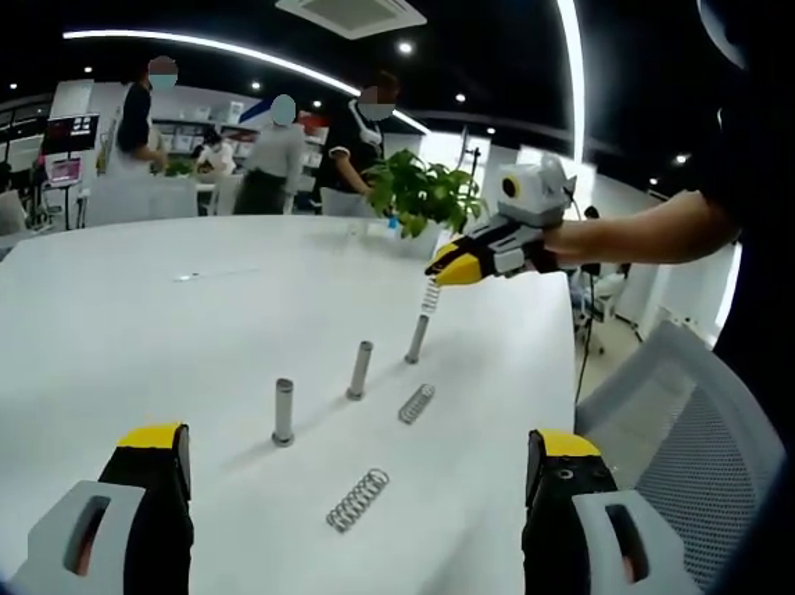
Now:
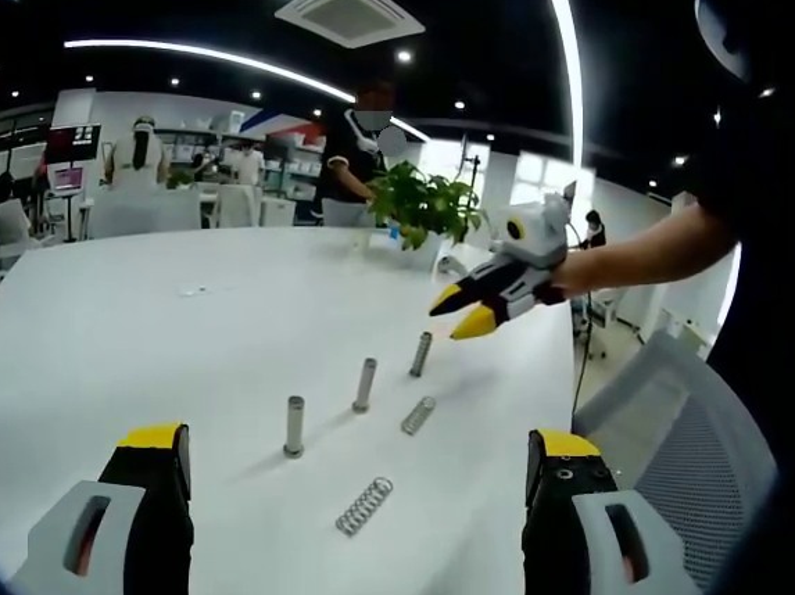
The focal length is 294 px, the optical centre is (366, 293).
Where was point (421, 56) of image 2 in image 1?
[422, 48]
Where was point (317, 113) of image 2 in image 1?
[316, 104]
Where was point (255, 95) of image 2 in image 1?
[255, 86]
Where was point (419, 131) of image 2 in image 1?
[419, 123]
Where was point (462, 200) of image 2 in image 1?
[462, 189]
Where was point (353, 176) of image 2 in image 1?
[353, 169]
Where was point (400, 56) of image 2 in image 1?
[401, 47]
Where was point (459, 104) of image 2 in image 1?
[460, 97]
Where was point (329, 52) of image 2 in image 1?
[330, 43]
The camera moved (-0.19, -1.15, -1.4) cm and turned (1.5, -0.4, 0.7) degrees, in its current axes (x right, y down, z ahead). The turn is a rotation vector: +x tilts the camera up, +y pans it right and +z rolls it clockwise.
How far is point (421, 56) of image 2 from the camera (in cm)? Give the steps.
In image 1: (422, 48)
Lens distortion: too large to triangulate
Estimated depth ≈ 283.8 cm
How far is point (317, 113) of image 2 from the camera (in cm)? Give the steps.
In image 1: (316, 104)
Lens distortion: too large to triangulate
Estimated depth ≈ 446.9 cm
